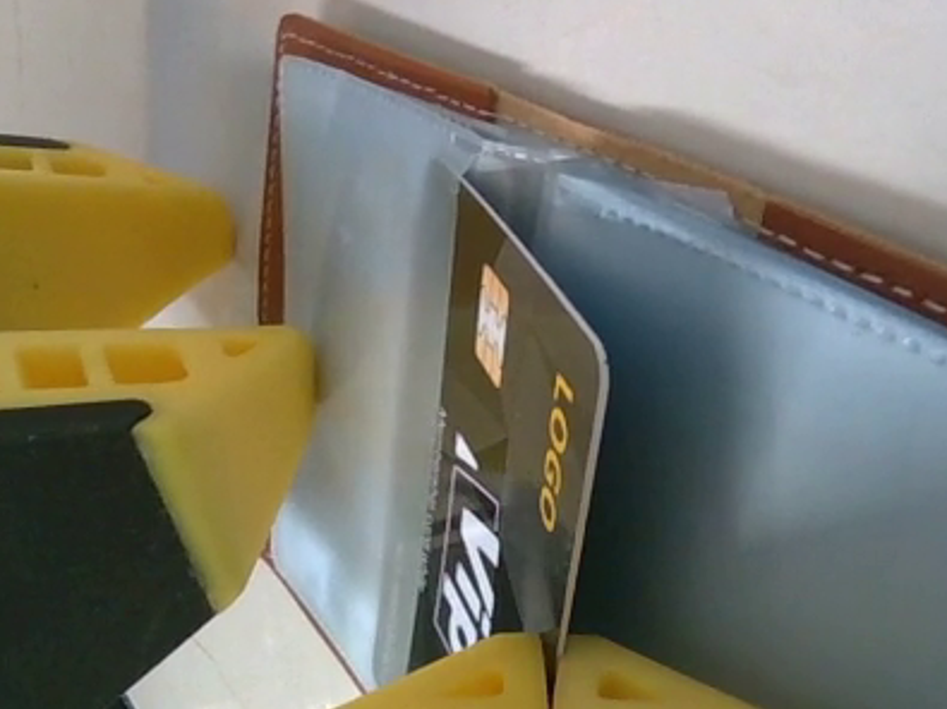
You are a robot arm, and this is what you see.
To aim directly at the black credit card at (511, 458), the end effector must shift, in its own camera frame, up.
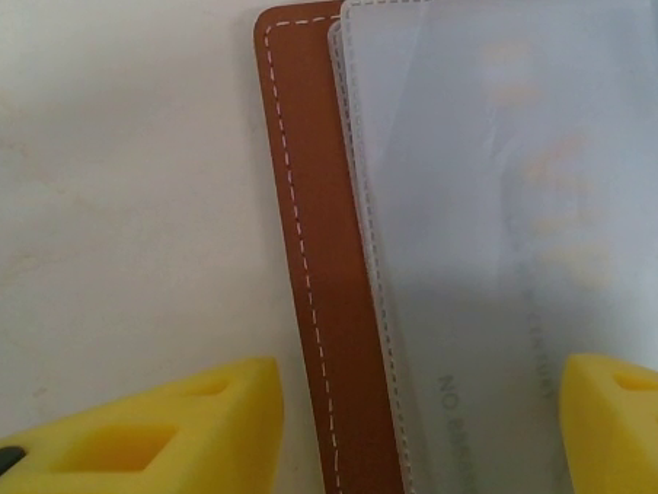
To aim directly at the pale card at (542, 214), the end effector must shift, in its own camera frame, up.
